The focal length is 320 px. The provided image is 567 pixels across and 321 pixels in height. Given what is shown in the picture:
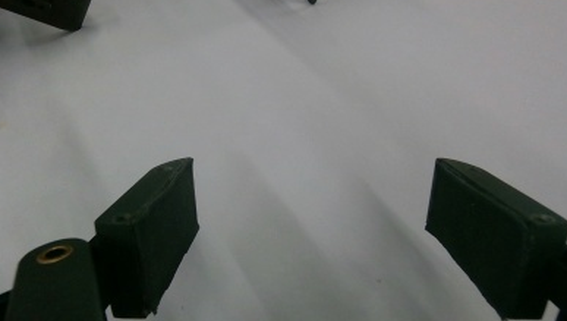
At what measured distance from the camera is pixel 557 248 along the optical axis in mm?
63

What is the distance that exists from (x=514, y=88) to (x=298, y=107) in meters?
0.105

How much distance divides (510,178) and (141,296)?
13.7 cm

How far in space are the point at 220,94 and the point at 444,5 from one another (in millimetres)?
144

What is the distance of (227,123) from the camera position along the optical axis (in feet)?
0.487

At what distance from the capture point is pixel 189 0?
20.3 cm

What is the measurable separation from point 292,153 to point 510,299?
9.0 centimetres

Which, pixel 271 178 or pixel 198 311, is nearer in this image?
pixel 198 311

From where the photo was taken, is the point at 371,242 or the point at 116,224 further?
the point at 371,242

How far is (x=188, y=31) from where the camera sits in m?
0.186

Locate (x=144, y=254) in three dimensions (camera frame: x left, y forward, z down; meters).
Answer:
(0.029, 0.066, 0.019)

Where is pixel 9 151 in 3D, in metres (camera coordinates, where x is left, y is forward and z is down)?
(0.126, 0.146, -0.004)

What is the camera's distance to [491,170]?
0.425ft

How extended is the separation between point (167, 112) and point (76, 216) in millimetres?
59

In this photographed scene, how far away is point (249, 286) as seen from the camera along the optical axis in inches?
4.37

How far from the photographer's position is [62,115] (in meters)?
0.157

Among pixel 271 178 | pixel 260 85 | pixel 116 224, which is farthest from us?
pixel 260 85

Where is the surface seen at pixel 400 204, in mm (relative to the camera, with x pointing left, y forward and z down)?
(-46, 124, 17)

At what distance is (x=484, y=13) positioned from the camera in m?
0.181

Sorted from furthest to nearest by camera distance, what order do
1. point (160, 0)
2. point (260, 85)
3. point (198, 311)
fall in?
point (160, 0), point (260, 85), point (198, 311)

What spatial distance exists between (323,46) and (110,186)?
0.126 metres

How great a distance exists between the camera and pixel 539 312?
0.066 meters
